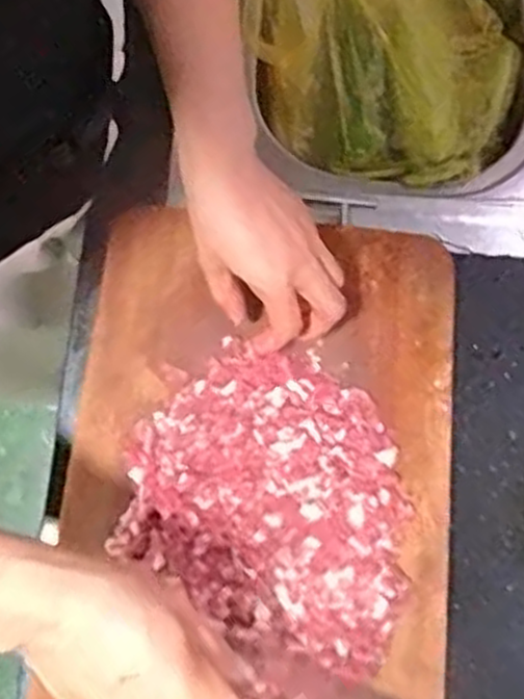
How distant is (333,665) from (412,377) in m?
0.190

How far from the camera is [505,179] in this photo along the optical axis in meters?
0.660

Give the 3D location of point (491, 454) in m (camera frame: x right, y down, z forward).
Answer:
(0.169, 0.070, 0.627)

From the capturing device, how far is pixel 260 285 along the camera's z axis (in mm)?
509

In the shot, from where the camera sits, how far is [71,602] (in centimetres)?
43.5

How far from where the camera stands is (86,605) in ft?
1.433

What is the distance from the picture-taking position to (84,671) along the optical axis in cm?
44.1

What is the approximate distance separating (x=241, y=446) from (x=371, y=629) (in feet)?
0.460

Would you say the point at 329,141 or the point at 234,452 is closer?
the point at 234,452

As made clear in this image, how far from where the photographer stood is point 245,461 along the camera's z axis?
0.582m

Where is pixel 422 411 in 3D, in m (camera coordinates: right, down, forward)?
(0.114, 0.038, 0.599)

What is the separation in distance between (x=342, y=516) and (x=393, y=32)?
15.05 inches

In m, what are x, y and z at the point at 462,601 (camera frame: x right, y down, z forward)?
(0.140, 0.168, 0.622)

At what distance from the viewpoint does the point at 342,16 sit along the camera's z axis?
64.4 cm

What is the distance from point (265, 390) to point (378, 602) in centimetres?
15.3

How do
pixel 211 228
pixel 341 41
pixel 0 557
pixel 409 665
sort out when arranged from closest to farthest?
pixel 0 557
pixel 211 228
pixel 409 665
pixel 341 41

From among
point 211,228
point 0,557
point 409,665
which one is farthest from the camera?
point 409,665

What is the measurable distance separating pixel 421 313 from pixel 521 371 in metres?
0.092

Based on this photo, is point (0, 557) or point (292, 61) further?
point (292, 61)

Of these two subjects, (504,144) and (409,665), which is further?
(504,144)

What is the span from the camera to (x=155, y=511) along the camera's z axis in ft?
1.887

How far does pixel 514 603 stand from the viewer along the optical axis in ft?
2.019

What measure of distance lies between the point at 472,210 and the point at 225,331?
0.750ft
